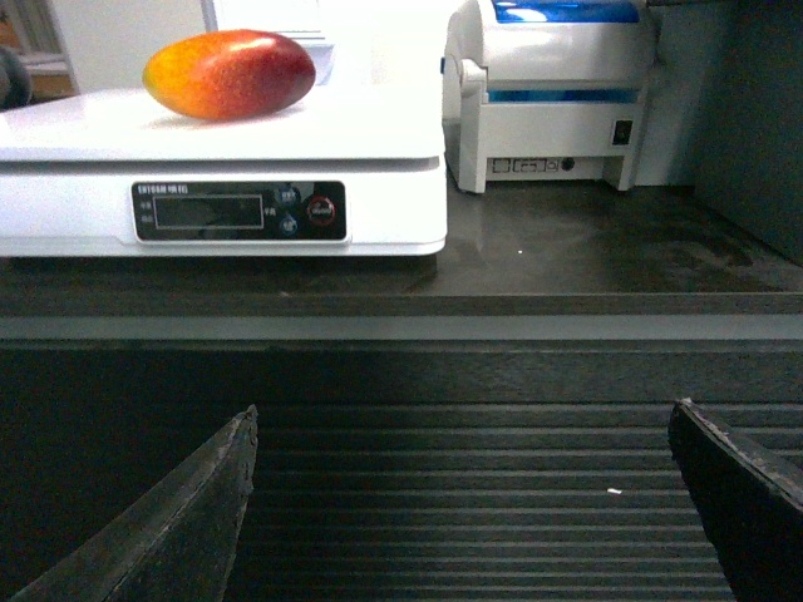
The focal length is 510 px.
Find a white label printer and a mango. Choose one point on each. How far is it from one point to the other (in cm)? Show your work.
White label printer: pixel (560, 89), depth ≈ 44.7 cm
Mango: pixel (230, 74), depth ≈ 33.8 cm
Difference in the image plane ≈ 25.4 cm
Depth difference = 44.7 - 33.8 = 10.9 cm
Distance = √(difference in the image plane² + depth difference²) = √(25.4² + 10.9²) = 27.6 cm
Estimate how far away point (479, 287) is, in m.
0.329
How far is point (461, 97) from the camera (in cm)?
45.4
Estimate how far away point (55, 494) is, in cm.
38.4
